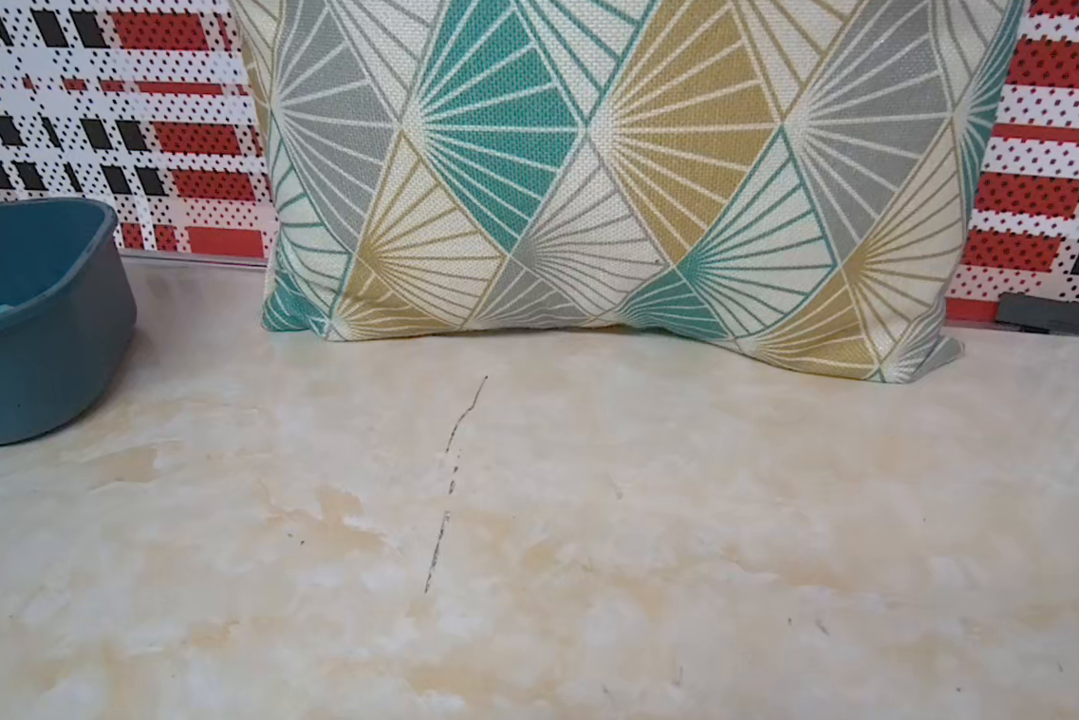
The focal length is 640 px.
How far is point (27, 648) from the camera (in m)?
0.241
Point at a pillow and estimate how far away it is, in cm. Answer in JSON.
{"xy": [641, 107], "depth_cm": 26.2}
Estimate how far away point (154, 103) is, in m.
0.470
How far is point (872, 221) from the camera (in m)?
0.299
